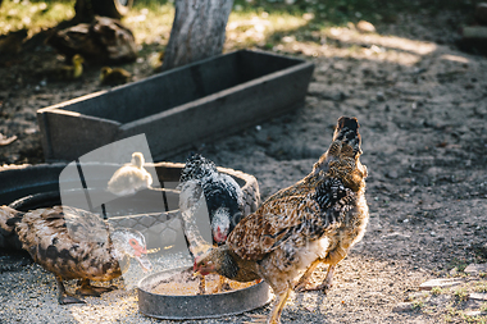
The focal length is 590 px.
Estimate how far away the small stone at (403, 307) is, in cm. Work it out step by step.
Edge pixels: (392, 308), (413, 306)
Actual size ≈ 15.3 cm
Size in pixels = sqrt((413 - 392)^2 + (308 - 306)^2) = 21 px
Depth = focal length * actual size / size in pixels = 590 * 15.3 / 21 = 429.9 cm
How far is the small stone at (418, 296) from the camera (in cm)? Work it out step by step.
Edge pixels: (407, 296), (430, 295)
Actual size ≈ 17.9 cm
Size in pixels = sqrt((430 - 407)^2 + (296 - 295)^2) = 23 px
Depth = focal length * actual size / size in pixels = 590 * 17.9 / 23 = 459.2 cm
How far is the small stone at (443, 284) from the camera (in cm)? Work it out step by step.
Edge pixels: (418, 286), (461, 280)
Actual size ≈ 33.7 cm
Size in pixels = sqrt((461 - 418)^2 + (286 - 280)^2) = 43 px
Depth = focal length * actual size / size in pixels = 590 * 33.7 / 43 = 462.4 cm
